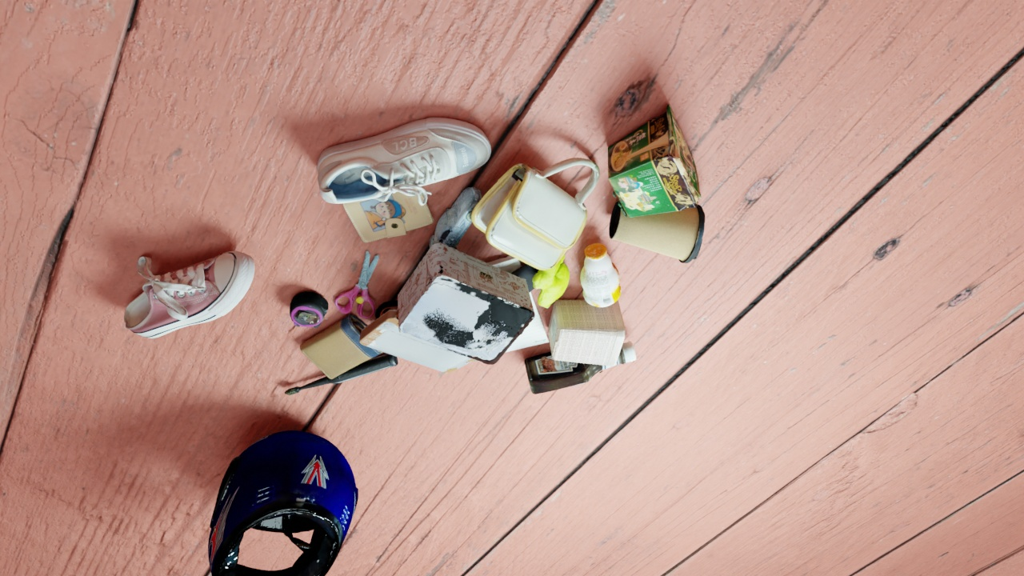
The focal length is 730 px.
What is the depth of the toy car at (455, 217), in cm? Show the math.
Edge pixels: (469, 187), (430, 246)
Real size: about 10.5 cm
Apparent size = sqrt((469 - 430)^2 + (246 - 187)^2) = 71 px
Distance from the camera = focal length * real size / apparent size = 730 * 10.5 / 71 = 108.0 cm
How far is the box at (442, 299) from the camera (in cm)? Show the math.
Edge pixels: (405, 283), (544, 343)
Real size: about 23.6 cm
Apparent size = sqrt((544 - 405)^2 + (343 - 283)^2) = 151 px
Distance from the camera = focal length * real size / apparent size = 730 * 23.6 / 151 = 114.1 cm
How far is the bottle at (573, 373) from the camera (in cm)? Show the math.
Edge pixels: (527, 376), (635, 352)
Real size: about 19.7 cm
Apparent size = sqrt((635 - 527)^2 + (376 - 352)^2) = 111 px
Distance from the camera = focal length * real size / apparent size = 730 * 19.7 / 111 = 129.6 cm
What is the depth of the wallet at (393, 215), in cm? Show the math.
Edge pixels: (352, 224), (429, 209)
Real size: about 11.6 cm
Apparent size = sqrt((429 - 352)^2 + (224 - 209)^2) = 78 px
Distance from the camera = focal length * real size / apparent size = 730 * 11.6 / 78 = 108.6 cm
